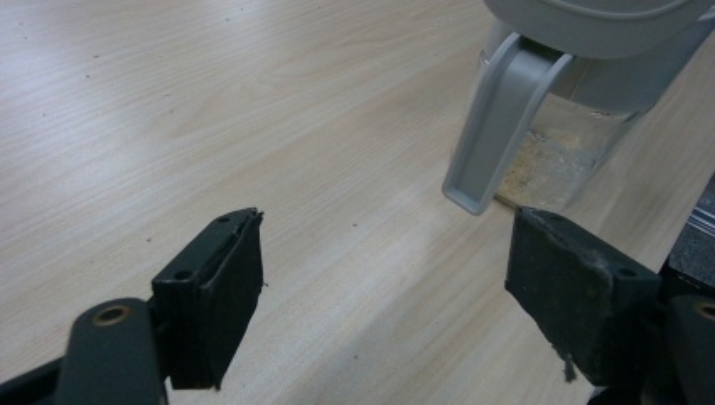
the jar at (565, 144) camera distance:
16.1 cm
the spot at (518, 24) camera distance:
12.7 cm
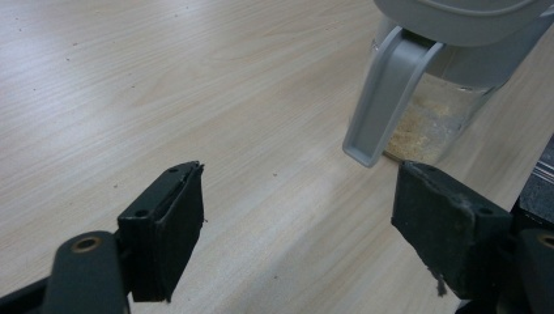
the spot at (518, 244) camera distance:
6.4 cm
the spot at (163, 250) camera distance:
6.7 cm
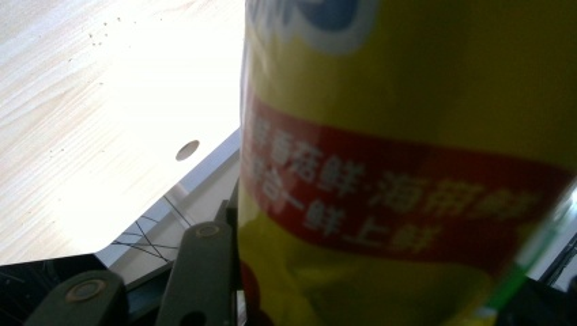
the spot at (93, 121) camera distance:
28.8 cm
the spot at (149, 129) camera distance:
36.8 cm
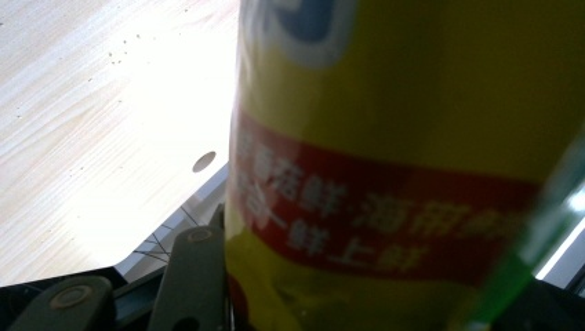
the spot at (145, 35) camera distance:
25.0 cm
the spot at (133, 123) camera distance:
30.3 cm
